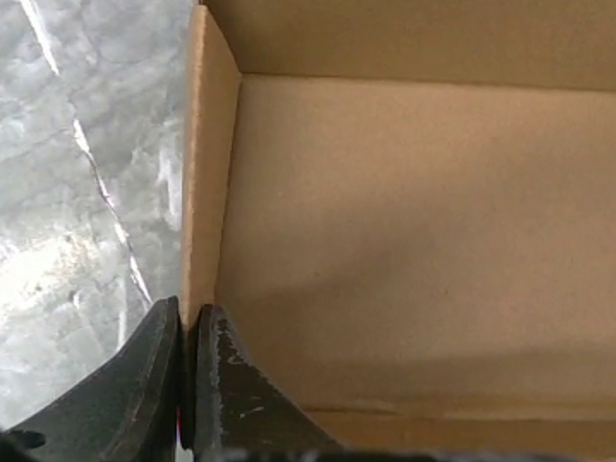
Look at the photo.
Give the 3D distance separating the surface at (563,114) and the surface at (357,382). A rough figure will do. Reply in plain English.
98 mm
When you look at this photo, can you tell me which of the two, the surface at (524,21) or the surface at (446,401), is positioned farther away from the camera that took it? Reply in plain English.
That would be the surface at (446,401).
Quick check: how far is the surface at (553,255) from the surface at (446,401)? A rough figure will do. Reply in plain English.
approx 52 mm
